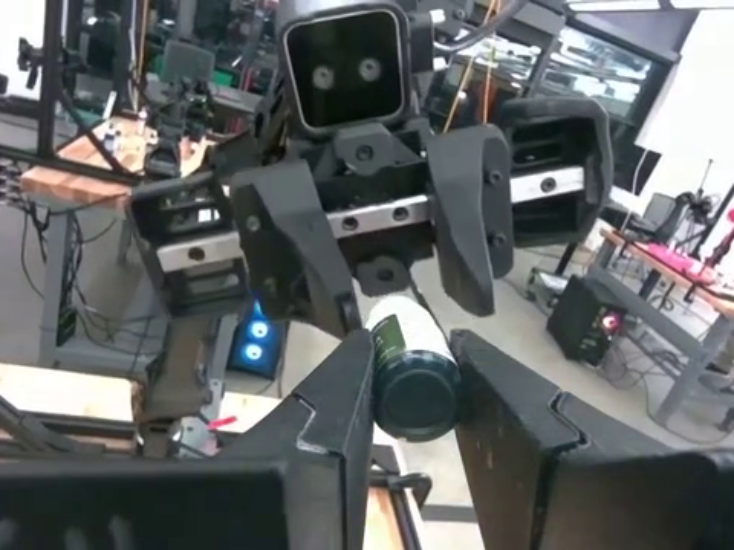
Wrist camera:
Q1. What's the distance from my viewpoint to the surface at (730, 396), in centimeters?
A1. About 314.8 centimeters

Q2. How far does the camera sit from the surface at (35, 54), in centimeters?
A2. About 210.6 centimeters

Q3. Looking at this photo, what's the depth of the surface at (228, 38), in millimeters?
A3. About 4234 millimeters

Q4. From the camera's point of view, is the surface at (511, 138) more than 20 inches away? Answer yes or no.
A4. No

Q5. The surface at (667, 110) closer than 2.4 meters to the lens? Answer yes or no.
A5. No

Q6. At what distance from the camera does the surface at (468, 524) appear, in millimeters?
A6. About 1909 millimeters

